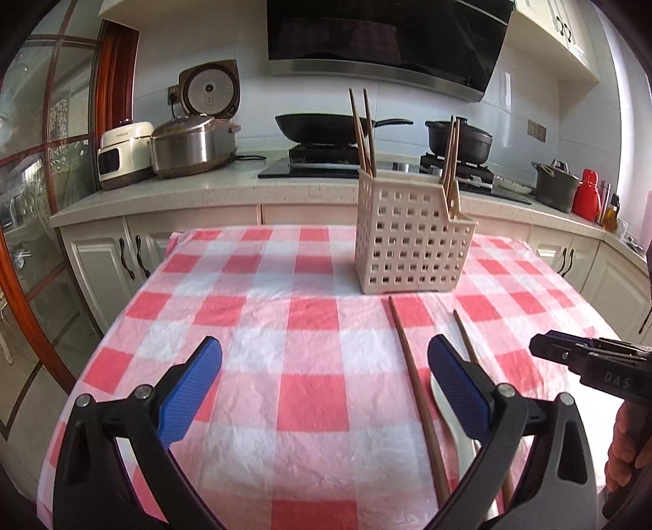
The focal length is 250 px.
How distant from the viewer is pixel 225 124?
2.273 feet

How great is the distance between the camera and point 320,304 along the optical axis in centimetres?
30.4

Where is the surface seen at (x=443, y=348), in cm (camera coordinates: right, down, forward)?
(5.2, 3.5, 9.8)

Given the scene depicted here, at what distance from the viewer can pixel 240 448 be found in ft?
0.48

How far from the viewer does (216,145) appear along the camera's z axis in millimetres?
680

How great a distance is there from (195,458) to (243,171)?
685 millimetres

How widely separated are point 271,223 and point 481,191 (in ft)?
1.96

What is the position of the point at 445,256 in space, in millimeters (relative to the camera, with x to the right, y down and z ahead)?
(154, -16, 298)

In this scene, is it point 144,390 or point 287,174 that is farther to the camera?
point 287,174

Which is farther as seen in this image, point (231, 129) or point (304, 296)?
point (231, 129)

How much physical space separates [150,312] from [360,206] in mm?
311

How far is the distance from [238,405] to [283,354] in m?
0.07

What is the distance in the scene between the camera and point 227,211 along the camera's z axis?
50.6cm

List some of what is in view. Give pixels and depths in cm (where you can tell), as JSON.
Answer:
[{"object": "wok", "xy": [326, 126], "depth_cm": 59.6}, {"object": "red flask", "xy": [587, 194]}, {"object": "white spoon", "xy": [448, 412]}, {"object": "table", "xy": [285, 367], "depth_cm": 22.0}, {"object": "cream perforated utensil caddy", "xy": [412, 241], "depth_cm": 28.6}, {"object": "kitchen counter", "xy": [228, 184], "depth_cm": 49.4}]

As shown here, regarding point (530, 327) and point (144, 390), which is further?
point (530, 327)

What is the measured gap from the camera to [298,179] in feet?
1.69

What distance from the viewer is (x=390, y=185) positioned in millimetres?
250

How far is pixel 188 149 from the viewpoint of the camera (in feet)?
1.98
